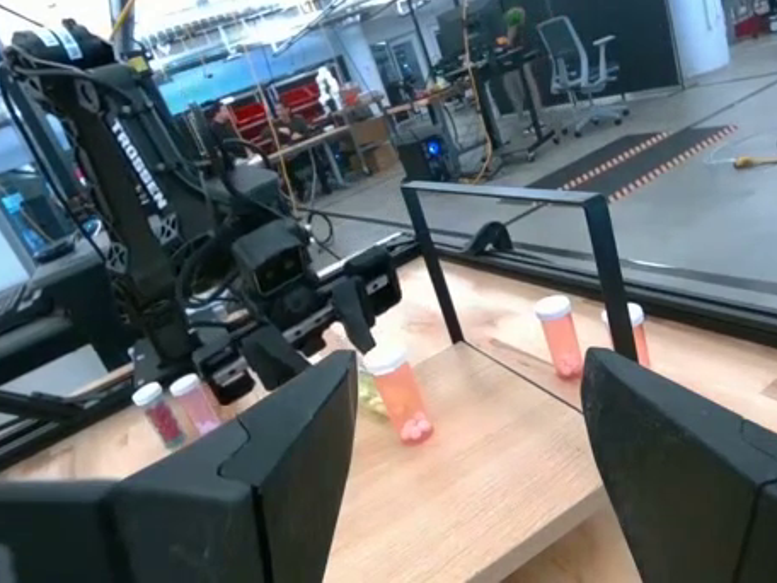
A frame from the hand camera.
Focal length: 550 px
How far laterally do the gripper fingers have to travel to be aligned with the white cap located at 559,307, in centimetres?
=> Right 8.6 centimetres
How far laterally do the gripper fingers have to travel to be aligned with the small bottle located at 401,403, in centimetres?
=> Left 2.3 centimetres
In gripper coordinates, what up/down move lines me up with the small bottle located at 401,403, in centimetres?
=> Down 14.8 centimetres
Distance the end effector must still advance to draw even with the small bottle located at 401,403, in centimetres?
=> ~21.4 centimetres
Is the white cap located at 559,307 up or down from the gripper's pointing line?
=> Down
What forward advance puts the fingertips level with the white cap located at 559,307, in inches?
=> ~10.0 inches
